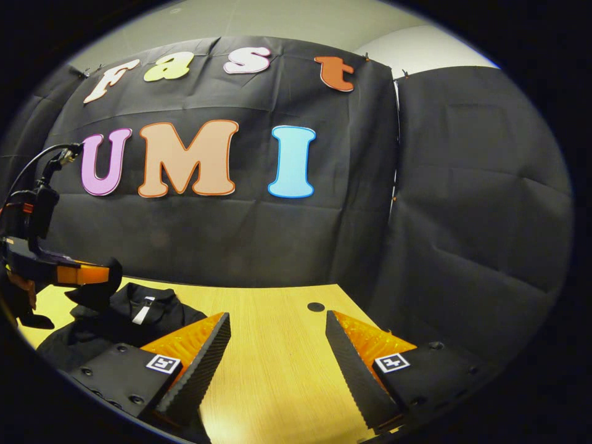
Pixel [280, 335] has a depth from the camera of 402 millimetres.
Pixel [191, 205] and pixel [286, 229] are 356 millimetres apart.
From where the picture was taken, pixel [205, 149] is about 610 millimetres away.
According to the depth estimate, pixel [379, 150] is 784 millimetres from the camera.
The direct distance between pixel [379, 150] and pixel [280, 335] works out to 854 millimetres.
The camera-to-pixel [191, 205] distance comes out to 635 millimetres.
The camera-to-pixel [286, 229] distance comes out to 740 millimetres.
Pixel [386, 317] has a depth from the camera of 828 millimetres.
